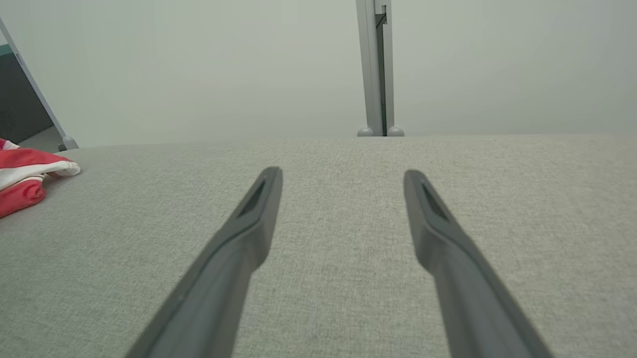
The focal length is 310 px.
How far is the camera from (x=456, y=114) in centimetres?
63.3

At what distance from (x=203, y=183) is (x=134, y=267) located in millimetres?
119

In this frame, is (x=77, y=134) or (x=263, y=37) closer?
(x=263, y=37)

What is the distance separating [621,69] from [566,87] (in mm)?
95

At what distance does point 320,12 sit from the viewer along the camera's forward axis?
59.6cm

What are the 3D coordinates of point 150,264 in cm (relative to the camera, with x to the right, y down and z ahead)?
(-13.6, 6.9, 26.3)

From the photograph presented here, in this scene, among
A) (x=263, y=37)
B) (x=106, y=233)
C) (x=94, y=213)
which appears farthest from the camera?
(x=263, y=37)

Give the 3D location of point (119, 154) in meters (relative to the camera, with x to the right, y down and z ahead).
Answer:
(-0.316, -0.040, 0.510)

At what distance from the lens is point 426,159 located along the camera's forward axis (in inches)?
13.10

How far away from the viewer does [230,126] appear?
0.819 m

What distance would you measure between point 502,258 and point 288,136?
2.081 feet

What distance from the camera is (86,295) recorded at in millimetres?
249

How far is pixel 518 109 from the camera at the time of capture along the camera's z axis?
0.588 meters

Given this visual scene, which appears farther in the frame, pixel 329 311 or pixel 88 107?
pixel 88 107

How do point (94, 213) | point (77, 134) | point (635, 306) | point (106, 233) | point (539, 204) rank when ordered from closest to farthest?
point (635, 306) → point (539, 204) → point (106, 233) → point (94, 213) → point (77, 134)

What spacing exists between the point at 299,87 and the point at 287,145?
32.2 centimetres

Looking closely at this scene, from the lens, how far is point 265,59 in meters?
0.686

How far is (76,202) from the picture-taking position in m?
0.374

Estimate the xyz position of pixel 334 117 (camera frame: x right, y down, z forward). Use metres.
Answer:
(0.038, -0.146, 0.720)

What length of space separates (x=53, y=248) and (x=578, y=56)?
0.812 meters

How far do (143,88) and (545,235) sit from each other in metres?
0.923

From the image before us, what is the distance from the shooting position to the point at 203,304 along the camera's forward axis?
6.5cm

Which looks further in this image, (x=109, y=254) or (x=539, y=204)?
(x=109, y=254)
